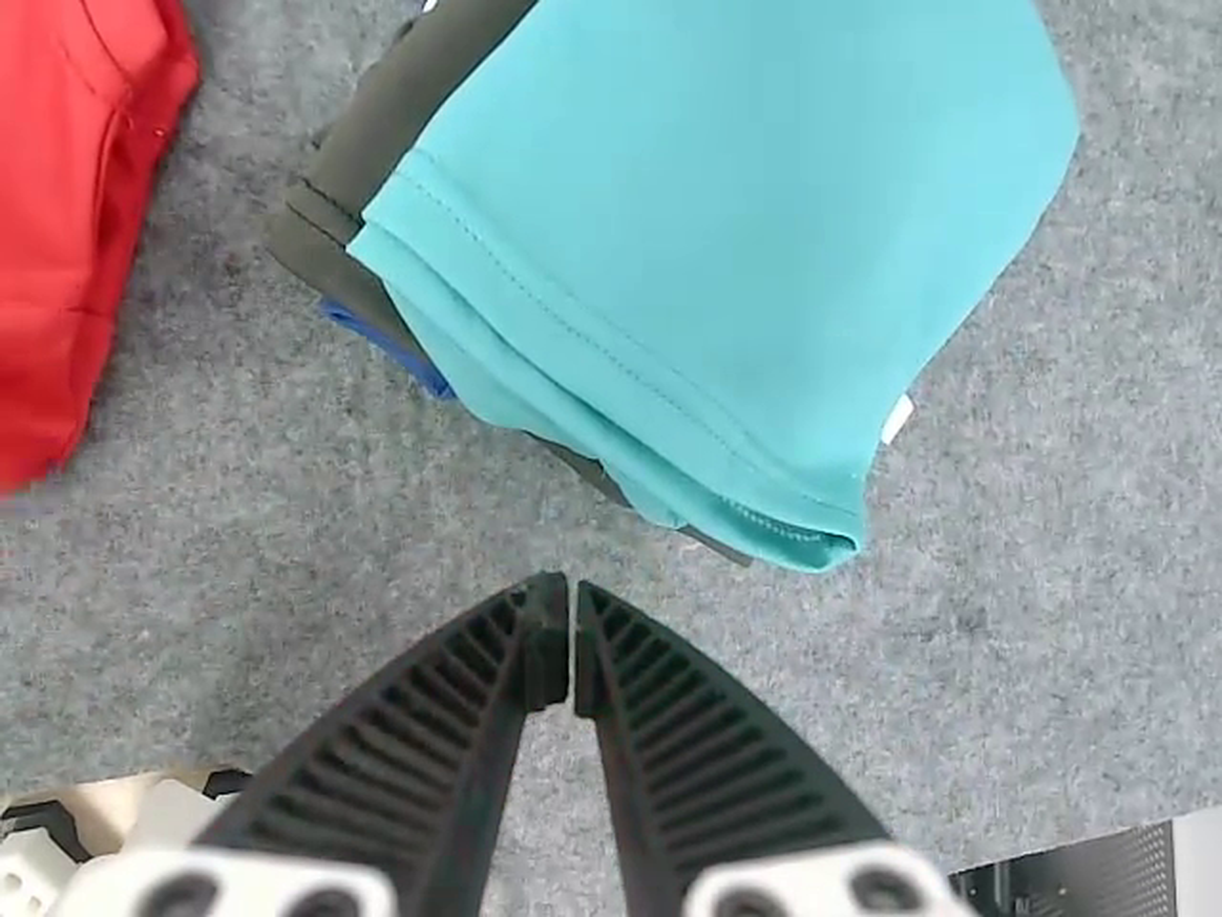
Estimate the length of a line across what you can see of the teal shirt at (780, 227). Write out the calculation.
Physical size: about 13.7 cm
Edges: (483, 65), (957, 324)
Size in the image = sqrt((957 - 483)^2 + (324 - 65)^2) = 540 px
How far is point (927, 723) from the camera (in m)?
0.328
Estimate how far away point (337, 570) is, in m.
0.264
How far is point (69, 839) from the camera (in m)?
0.252
